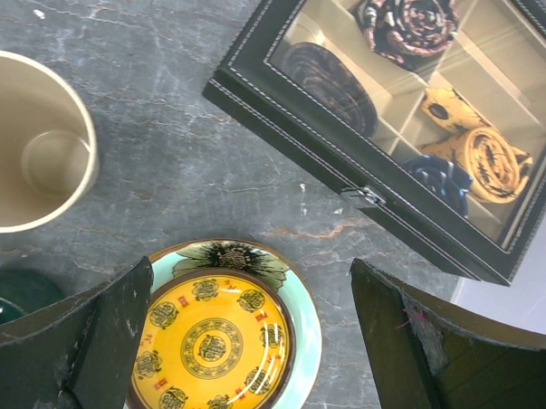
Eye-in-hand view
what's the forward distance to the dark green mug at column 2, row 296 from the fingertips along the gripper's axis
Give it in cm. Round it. approximately 2 centimetres
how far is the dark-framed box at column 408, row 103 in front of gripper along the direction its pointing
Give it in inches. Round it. approximately 8 inches
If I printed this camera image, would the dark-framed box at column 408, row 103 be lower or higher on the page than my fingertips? higher
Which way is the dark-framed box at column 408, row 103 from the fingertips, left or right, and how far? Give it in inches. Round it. right 6 inches
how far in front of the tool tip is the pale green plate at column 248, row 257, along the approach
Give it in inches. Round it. approximately 4 inches
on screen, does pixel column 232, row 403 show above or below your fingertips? below
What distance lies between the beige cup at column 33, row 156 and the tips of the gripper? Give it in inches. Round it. approximately 9 inches
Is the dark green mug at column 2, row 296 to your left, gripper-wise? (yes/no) yes
